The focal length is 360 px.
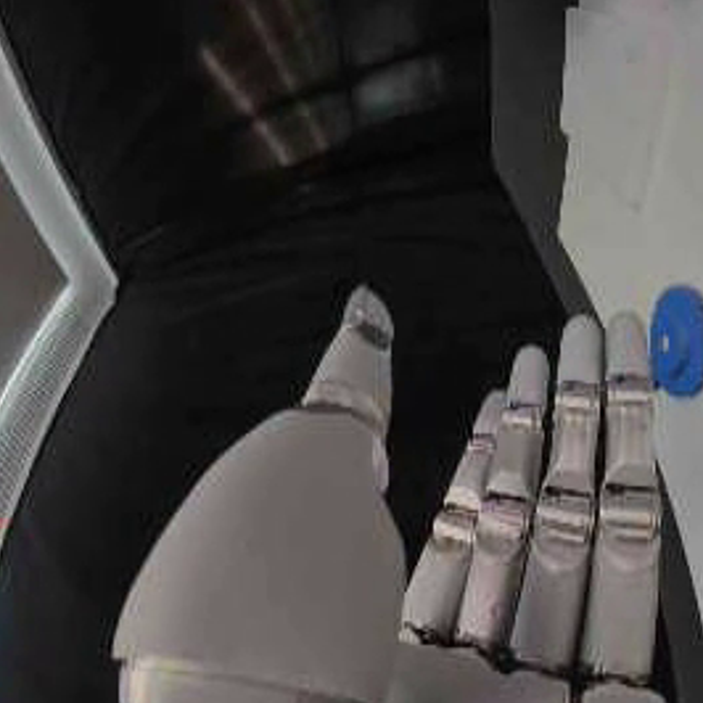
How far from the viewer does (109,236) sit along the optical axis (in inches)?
59.99

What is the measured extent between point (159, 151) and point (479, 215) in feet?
4.04

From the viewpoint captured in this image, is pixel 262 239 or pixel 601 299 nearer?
pixel 601 299

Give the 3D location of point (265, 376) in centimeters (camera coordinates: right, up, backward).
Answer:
(-22.9, -4.9, -94.1)

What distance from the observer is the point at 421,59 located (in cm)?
101.7

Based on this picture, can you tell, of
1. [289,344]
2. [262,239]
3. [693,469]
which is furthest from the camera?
[262,239]

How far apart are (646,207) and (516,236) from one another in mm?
887

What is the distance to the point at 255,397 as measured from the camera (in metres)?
0.91

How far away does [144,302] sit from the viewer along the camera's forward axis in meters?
1.43

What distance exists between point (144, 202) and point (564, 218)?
1620mm

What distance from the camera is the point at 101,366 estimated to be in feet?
4.15

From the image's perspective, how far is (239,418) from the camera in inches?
34.68

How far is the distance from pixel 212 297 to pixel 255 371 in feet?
1.40

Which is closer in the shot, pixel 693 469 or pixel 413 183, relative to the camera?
pixel 693 469

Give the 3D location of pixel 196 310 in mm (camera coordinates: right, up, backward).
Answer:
(-556, 131, -1239)

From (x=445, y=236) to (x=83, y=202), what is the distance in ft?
5.34

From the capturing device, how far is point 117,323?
4.634 feet

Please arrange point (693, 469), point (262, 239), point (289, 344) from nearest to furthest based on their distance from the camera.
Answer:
point (693, 469) < point (289, 344) < point (262, 239)

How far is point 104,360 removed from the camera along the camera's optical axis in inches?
50.34

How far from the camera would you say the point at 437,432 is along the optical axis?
71.0cm

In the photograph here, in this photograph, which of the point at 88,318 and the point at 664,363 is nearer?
the point at 664,363

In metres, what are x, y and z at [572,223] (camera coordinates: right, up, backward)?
(0.229, 0.118, -0.331)

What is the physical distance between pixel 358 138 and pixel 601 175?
107.8 centimetres
